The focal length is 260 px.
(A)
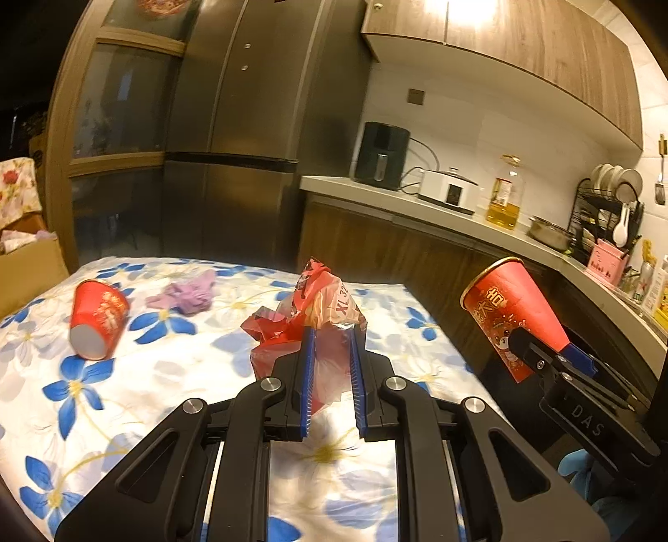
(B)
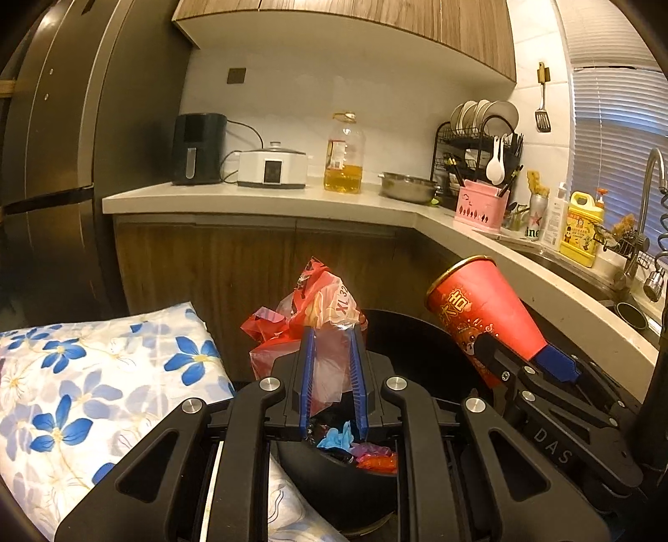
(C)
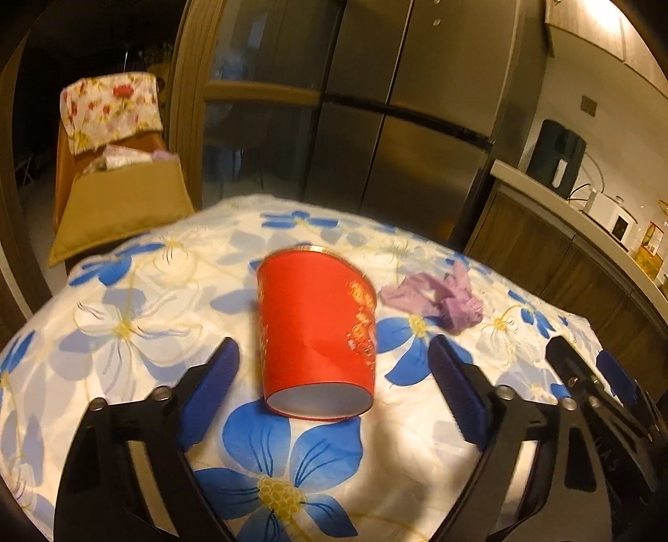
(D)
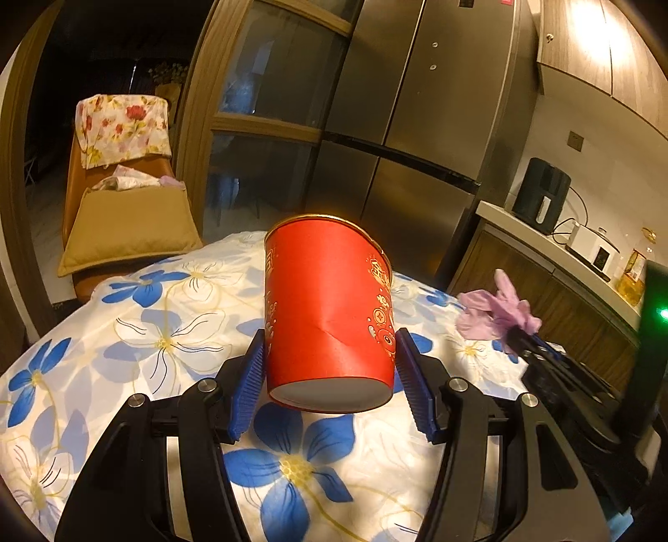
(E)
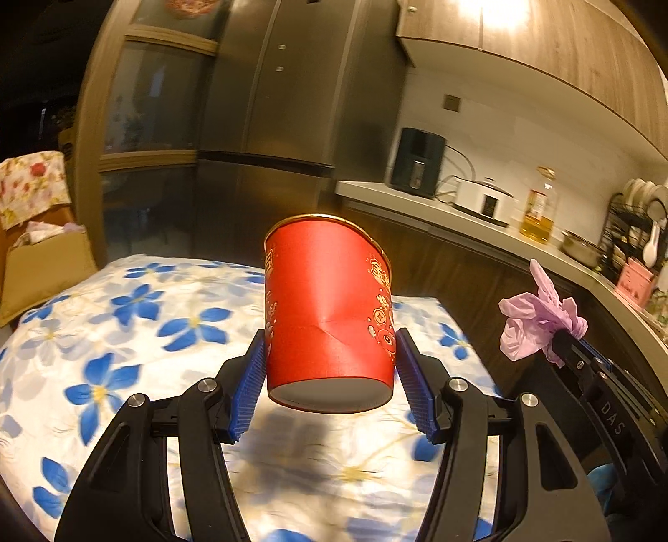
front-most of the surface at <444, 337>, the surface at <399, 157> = the surface at <444, 337>
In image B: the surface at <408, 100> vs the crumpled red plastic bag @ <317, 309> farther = the surface at <408, 100>
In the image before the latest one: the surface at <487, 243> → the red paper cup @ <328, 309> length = 86.3 centimeters
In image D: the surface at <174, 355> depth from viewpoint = 16.8 centimeters
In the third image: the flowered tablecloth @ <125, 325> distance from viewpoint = 12.9 centimeters
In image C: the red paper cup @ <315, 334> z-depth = 11.3 centimeters
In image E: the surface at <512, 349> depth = 12.6 centimeters
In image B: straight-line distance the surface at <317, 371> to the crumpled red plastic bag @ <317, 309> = 3.3 centimeters
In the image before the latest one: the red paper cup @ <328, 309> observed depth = 9.6 centimeters
